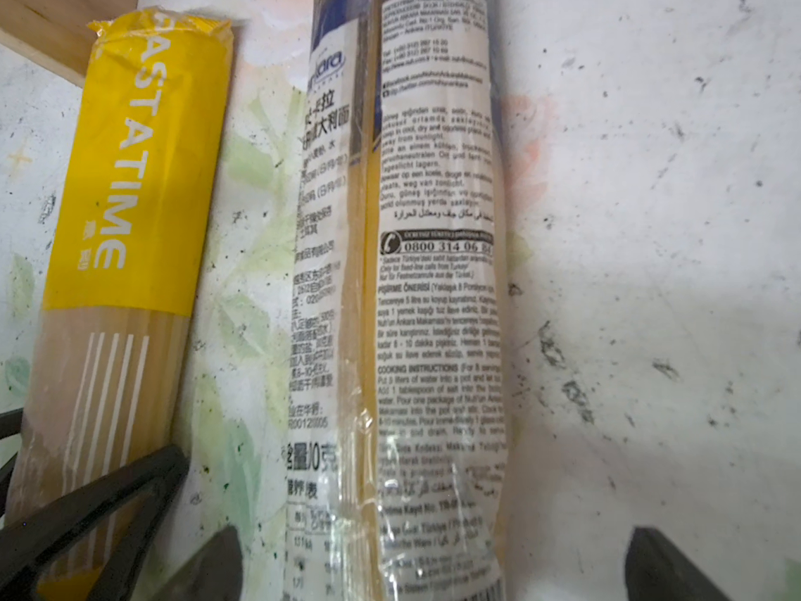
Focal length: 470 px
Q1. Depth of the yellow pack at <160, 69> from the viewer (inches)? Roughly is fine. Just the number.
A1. 9

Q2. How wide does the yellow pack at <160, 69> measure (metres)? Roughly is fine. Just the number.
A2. 0.07

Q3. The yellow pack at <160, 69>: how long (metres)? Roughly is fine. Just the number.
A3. 0.14

